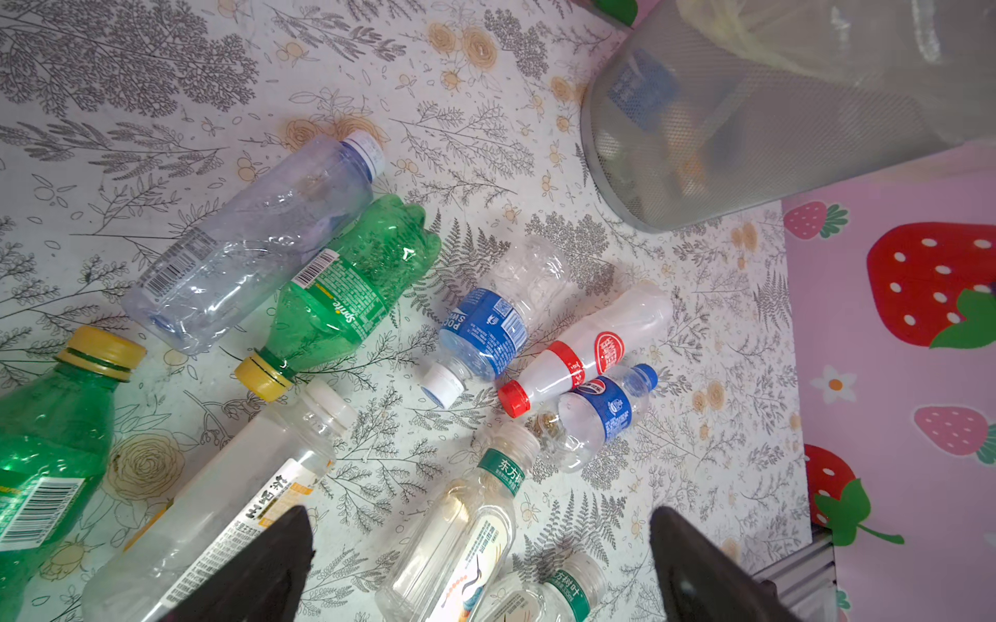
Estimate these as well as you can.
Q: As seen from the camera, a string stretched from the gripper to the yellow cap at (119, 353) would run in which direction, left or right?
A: left
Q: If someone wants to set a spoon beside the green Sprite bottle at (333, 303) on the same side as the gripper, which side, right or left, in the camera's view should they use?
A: right
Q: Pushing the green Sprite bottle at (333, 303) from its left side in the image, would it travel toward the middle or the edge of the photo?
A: the middle
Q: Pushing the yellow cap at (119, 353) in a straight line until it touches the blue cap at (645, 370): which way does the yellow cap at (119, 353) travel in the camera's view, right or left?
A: right
